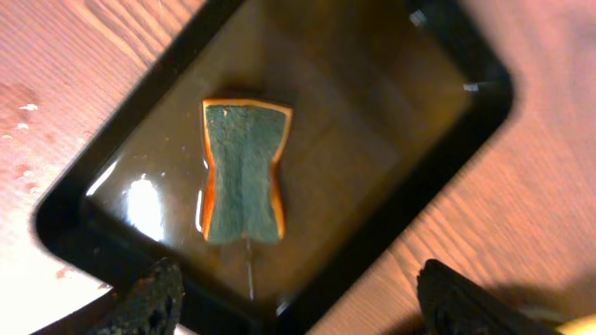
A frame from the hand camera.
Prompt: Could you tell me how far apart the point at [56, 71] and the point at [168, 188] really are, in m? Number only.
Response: 0.097

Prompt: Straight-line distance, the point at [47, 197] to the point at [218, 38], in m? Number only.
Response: 0.134

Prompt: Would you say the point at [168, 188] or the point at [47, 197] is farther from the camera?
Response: point at [168, 188]

